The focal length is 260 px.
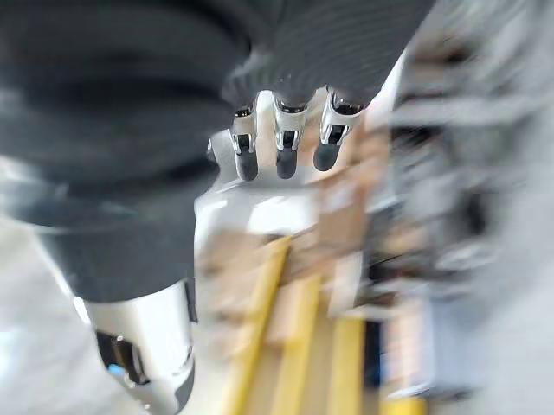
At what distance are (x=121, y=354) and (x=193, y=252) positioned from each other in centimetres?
13.8

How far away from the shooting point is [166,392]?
0.779ft

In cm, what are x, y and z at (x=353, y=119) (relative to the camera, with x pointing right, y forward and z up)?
(4.0, 12.6, 4.7)

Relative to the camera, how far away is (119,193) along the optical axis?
0.221 ft

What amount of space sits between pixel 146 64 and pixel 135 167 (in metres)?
0.03

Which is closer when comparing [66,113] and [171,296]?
[66,113]

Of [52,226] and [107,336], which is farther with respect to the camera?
[107,336]

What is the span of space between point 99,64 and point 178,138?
0.02 meters

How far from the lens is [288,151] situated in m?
0.16

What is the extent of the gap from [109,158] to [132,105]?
0.01m

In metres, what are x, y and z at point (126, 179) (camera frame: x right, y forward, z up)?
(-0.035, 0.065, 0.009)

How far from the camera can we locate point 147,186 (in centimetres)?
6.9

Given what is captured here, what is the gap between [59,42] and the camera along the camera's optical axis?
0.119ft

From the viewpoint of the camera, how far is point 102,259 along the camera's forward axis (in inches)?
3.29

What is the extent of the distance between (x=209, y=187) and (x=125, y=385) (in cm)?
23.3

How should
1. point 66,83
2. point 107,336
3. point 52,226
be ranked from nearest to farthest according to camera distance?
point 66,83
point 52,226
point 107,336

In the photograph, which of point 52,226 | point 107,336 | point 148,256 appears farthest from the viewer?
point 107,336

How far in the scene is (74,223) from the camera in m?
0.07

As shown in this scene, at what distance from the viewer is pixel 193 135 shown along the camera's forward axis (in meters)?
0.07

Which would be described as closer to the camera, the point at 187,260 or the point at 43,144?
the point at 43,144

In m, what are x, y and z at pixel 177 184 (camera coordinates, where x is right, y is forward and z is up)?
(-0.025, 0.073, 0.009)

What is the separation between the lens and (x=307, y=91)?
6.5 centimetres
